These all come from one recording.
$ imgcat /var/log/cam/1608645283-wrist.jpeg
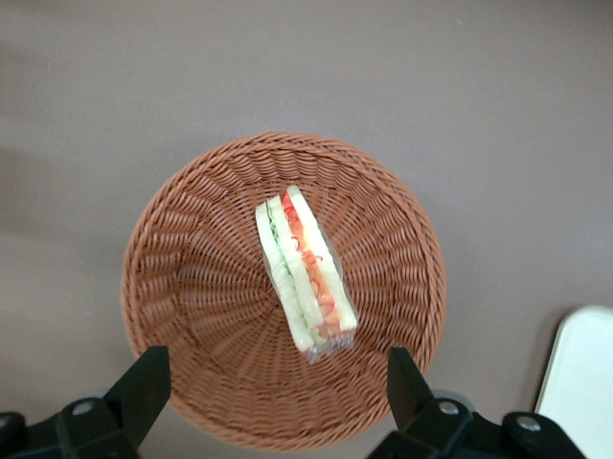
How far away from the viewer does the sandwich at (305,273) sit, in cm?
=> 27.6
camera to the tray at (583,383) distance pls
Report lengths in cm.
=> 40.1
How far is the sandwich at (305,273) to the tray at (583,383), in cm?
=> 35.2
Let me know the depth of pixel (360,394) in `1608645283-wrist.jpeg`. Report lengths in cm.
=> 35.9
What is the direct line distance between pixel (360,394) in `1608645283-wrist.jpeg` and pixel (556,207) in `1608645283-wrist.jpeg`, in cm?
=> 28.3
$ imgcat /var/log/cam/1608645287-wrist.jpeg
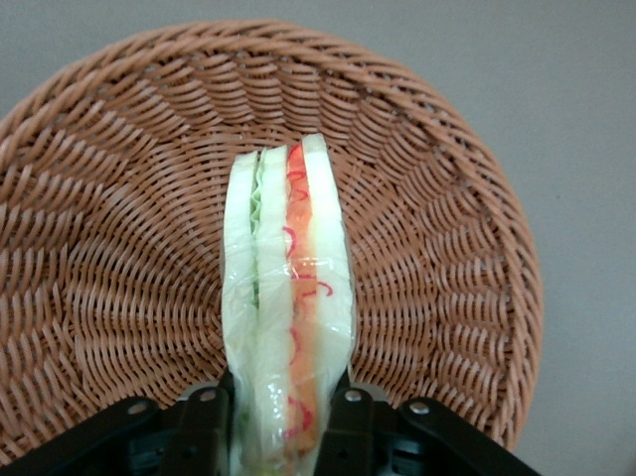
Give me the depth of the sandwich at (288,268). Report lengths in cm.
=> 14.2
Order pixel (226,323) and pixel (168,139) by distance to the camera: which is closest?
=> pixel (226,323)
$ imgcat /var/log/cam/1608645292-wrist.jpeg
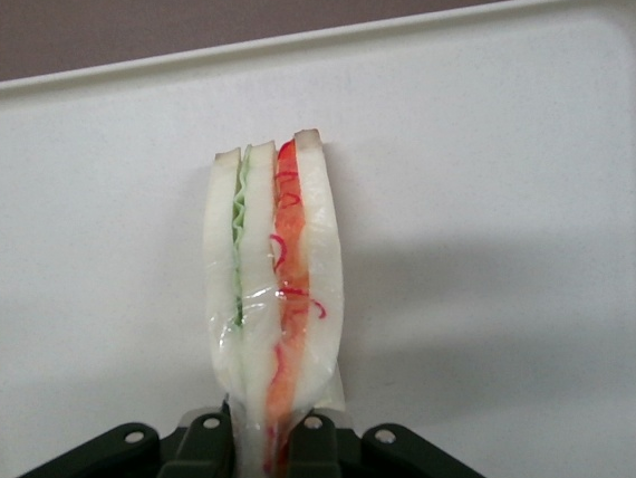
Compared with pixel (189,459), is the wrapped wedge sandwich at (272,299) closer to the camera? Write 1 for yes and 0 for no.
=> 0
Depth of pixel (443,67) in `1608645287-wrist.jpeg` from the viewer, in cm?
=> 23.8
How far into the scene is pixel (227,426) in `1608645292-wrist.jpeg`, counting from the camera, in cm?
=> 11.5
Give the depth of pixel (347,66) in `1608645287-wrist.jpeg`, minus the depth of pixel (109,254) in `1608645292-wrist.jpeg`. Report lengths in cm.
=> -4.4
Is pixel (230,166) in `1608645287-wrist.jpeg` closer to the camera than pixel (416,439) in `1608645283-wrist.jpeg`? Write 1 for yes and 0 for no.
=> 0
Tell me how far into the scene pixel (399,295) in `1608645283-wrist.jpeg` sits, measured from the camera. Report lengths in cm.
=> 37.3
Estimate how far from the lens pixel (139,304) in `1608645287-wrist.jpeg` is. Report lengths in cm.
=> 22.4
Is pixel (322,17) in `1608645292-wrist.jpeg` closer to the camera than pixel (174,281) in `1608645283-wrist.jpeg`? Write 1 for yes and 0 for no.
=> 1
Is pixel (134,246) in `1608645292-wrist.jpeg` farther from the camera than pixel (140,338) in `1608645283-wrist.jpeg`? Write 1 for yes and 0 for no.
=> 0
